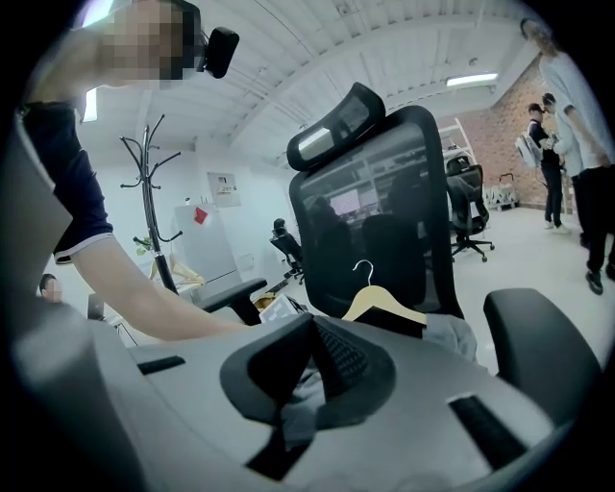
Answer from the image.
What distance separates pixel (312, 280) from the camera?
It's roughly 49.6 cm from the lens.
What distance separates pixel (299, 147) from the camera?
It's roughly 43.2 cm from the lens.
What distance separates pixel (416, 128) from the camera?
It's roughly 22.6 cm from the lens.
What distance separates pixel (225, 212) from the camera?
It's roughly 190.0 cm from the lens.
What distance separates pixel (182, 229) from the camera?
It's roughly 113.5 cm from the lens.
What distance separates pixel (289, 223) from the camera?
It's roughly 329.5 cm from the lens.
